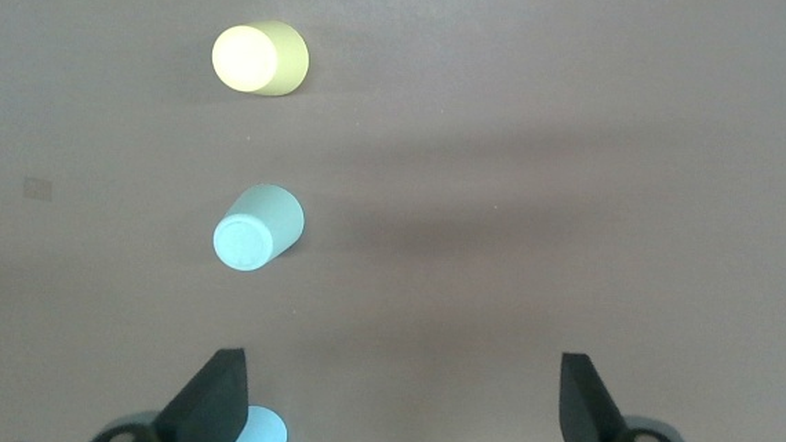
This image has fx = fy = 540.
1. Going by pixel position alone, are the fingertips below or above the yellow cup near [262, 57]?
Below.
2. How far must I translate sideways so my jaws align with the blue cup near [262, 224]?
Left by 0.156 m.
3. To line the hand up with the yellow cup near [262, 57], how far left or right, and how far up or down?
Left by 0.144 m / up by 0.123 m.
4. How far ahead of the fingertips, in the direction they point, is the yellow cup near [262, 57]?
Approx. 0.316 m.
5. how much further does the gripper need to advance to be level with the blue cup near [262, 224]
Approx. 0.333 m.
